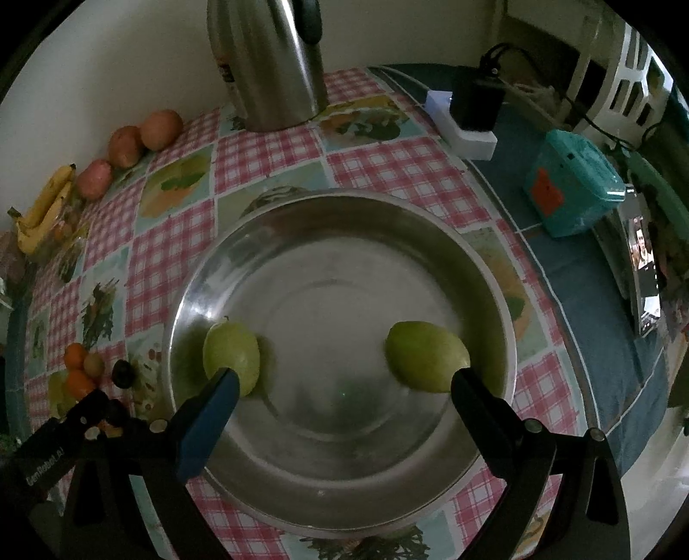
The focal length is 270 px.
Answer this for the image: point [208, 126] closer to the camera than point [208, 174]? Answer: no
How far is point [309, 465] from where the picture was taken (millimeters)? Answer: 151
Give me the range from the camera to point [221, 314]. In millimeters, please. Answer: 190
